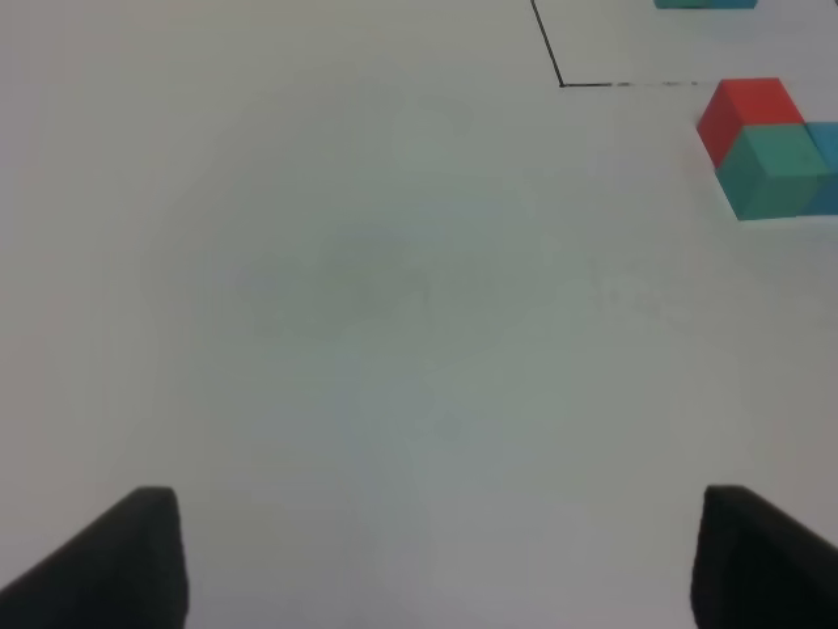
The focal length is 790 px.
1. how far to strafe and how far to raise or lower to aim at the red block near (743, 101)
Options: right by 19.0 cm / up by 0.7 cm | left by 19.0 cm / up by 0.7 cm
right by 19.0 cm / up by 0.7 cm
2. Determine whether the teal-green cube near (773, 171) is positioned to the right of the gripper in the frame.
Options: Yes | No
Yes
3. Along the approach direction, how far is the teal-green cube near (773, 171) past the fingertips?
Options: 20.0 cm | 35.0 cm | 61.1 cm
35.0 cm
